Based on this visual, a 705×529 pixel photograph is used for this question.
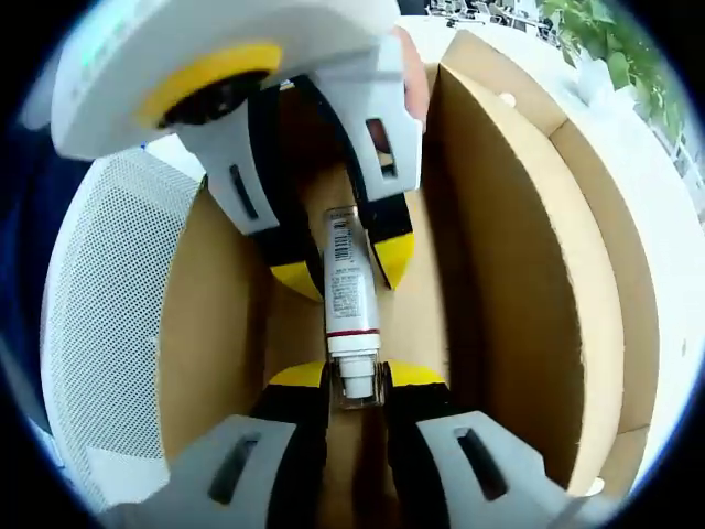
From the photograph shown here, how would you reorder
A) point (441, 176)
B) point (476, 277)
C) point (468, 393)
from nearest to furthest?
point (468, 393) → point (476, 277) → point (441, 176)

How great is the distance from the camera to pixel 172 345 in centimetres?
7.5

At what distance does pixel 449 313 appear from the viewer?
132 millimetres

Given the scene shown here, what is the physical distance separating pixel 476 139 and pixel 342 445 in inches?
7.80

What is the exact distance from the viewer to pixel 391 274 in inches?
5.17

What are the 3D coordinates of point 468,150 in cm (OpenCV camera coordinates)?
(6.9, -6.6, 11.6)

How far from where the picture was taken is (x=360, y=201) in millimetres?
96

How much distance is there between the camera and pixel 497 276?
0.10 m

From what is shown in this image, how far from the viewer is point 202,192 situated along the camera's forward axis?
0.10 metres

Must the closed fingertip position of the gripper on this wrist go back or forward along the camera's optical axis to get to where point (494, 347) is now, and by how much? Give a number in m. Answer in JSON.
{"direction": "back", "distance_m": 0.025}

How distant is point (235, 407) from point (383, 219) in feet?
0.44

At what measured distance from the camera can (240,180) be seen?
3.38 inches

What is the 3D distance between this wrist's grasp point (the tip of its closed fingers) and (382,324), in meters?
0.02

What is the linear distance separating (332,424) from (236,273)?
11.3 centimetres

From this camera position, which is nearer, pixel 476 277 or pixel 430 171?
pixel 476 277

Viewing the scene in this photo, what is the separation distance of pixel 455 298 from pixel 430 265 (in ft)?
0.09

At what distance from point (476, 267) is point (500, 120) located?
0.09 metres

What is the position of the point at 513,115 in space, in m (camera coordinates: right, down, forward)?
(0.116, -0.105, 0.113)

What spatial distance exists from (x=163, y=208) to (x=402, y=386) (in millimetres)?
251

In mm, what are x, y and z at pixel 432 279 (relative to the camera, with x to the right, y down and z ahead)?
(51, 12, 144)

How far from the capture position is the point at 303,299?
0.16 m

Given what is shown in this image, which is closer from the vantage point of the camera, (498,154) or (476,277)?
(498,154)

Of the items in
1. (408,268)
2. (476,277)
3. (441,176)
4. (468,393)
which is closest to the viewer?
(468,393)

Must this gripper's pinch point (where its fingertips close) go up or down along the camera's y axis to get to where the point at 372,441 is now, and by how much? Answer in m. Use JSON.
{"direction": "down", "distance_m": 0.055}

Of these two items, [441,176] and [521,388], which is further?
[441,176]

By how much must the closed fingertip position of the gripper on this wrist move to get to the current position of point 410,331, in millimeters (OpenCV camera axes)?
(23, -12, 6)

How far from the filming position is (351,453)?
10.8 cm
